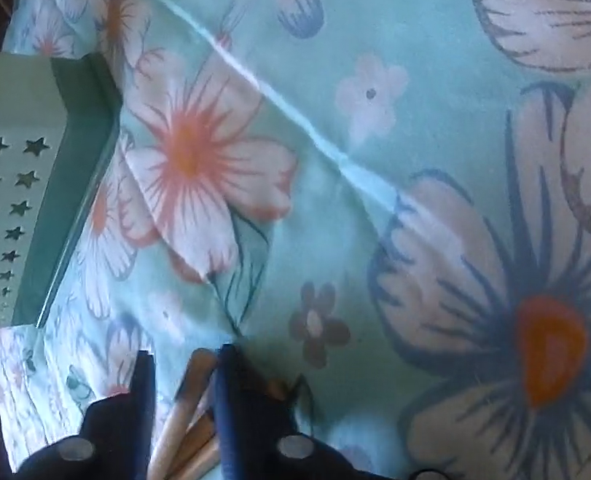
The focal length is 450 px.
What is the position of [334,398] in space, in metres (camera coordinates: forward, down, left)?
(0.093, 0.034, -0.010)

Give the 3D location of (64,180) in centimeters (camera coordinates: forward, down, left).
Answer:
(16.4, -2.5, 9.2)

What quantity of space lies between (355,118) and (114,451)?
0.082 meters

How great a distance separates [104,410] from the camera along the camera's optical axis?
85 mm

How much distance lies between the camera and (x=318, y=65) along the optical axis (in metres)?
0.094

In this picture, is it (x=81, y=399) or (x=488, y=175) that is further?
(x=81, y=399)

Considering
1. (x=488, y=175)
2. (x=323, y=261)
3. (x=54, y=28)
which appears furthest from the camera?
(x=54, y=28)

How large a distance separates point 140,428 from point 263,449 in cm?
2.6

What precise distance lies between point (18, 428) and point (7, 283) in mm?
172

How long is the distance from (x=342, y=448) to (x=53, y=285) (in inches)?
7.45

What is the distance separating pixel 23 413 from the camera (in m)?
0.273

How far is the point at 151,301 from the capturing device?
0.426 ft

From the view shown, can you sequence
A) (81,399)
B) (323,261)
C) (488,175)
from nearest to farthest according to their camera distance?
1. (488,175)
2. (323,261)
3. (81,399)

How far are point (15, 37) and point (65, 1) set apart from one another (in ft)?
0.376

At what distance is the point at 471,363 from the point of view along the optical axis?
74mm

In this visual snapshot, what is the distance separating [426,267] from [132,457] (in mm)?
65

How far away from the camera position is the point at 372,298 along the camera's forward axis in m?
0.087

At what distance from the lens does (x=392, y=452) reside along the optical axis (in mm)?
83

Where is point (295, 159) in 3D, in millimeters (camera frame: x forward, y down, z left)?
(99, -18, 0)

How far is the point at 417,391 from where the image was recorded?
8.0cm

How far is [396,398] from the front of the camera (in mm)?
84

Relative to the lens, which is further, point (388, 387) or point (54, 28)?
point (54, 28)

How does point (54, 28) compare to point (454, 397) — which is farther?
point (54, 28)
